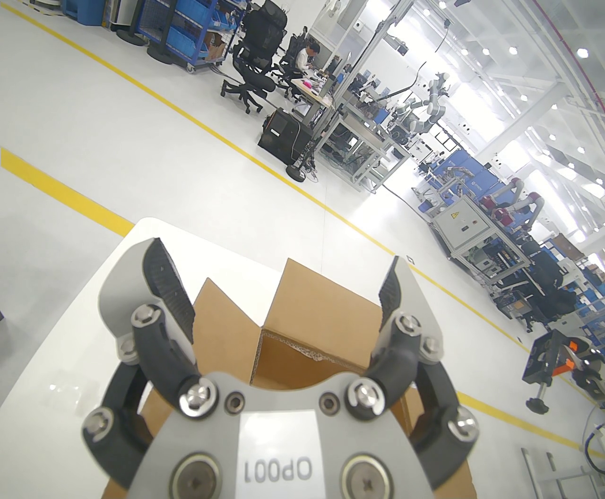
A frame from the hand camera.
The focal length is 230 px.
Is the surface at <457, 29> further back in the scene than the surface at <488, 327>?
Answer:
Yep.
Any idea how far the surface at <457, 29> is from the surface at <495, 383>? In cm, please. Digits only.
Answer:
738
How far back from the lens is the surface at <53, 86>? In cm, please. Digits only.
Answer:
151
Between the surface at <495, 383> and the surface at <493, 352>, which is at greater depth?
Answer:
surface at <493, 352>
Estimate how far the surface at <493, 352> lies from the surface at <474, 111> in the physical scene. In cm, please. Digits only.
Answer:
626
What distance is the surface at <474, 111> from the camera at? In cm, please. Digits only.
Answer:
572
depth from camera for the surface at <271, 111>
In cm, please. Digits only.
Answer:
362
